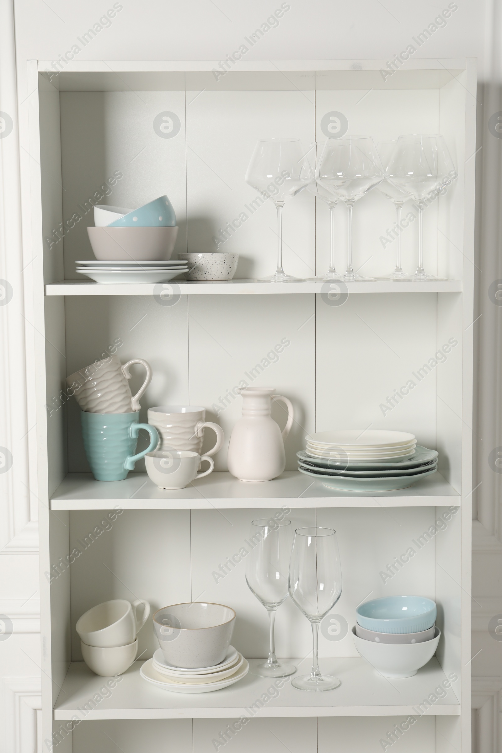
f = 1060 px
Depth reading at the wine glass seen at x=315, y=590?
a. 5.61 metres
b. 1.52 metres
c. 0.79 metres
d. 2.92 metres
b
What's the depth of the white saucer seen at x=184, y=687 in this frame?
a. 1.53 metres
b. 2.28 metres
a
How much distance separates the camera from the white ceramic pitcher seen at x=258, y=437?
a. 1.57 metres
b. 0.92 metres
a
